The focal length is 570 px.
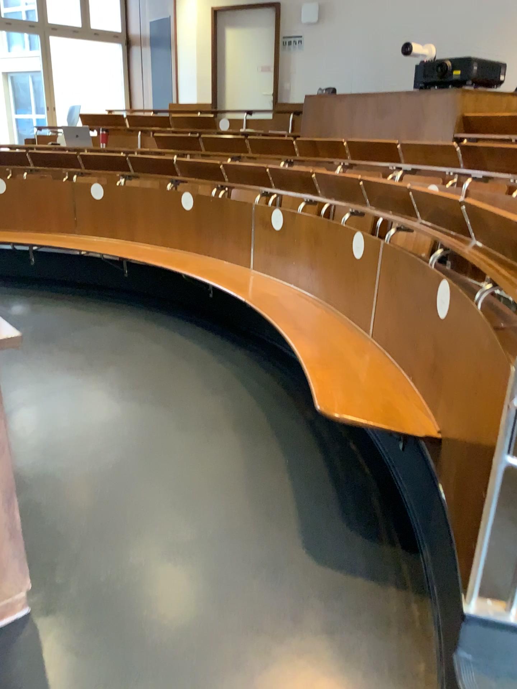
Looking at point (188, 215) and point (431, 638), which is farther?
point (188, 215)

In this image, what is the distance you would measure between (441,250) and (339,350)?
0.83m

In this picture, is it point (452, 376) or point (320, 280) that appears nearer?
point (452, 376)

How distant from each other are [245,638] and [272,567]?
13.1 inches

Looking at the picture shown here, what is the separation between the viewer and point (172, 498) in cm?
249

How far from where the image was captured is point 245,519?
2.36 meters

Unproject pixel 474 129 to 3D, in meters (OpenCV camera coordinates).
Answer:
(1.66, -1.60, 4.40)

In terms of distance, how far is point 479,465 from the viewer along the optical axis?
1.51 m

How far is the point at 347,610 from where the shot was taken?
1.91m

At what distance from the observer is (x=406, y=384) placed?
2.46 m

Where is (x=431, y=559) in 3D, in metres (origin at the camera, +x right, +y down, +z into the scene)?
(0.61, 0.78, 2.00)

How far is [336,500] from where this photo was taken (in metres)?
2.49

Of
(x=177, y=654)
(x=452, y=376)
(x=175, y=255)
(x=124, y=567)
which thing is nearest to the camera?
(x=177, y=654)

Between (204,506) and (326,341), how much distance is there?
1.06 m

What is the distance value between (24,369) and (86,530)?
184 cm

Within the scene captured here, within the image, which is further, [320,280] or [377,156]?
[377,156]

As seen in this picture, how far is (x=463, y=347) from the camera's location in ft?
6.00

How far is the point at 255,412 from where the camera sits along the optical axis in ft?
10.8

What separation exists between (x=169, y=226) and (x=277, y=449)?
271cm

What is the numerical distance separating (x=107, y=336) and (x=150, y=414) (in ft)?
4.54

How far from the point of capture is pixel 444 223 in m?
2.47

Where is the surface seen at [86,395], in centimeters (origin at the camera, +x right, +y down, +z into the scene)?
(-103, 35, 344)

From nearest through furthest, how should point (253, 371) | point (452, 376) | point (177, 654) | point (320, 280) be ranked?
point (177, 654) → point (452, 376) → point (320, 280) → point (253, 371)
